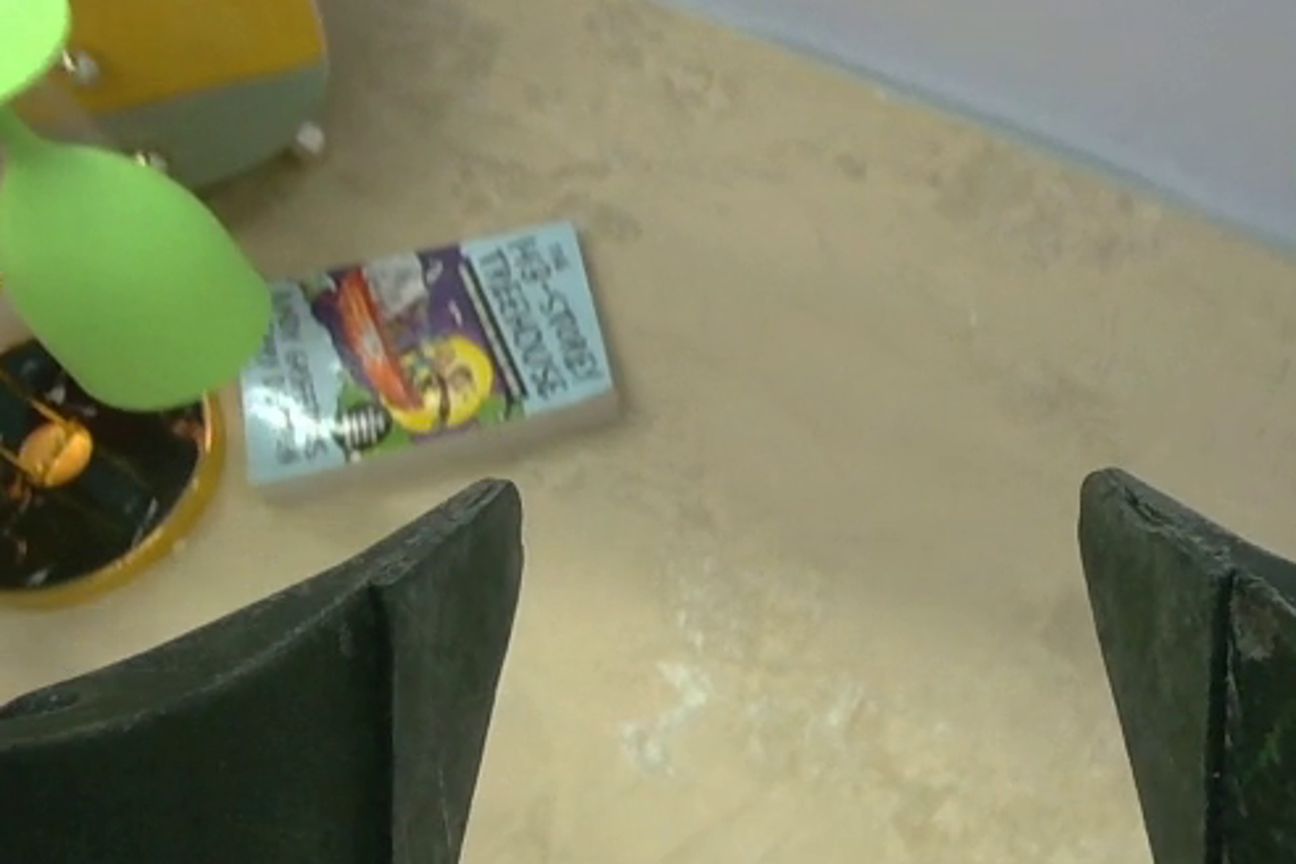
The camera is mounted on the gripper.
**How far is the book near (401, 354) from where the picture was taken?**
Maybe 585 mm.

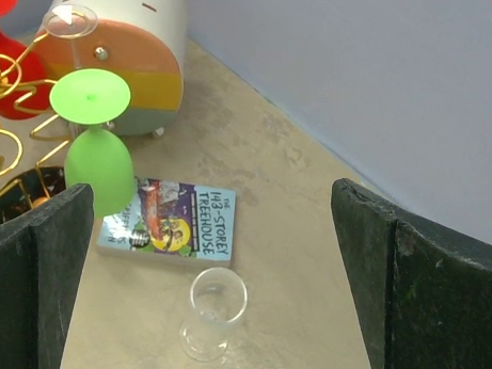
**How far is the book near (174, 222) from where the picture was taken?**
Maybe 645 mm.

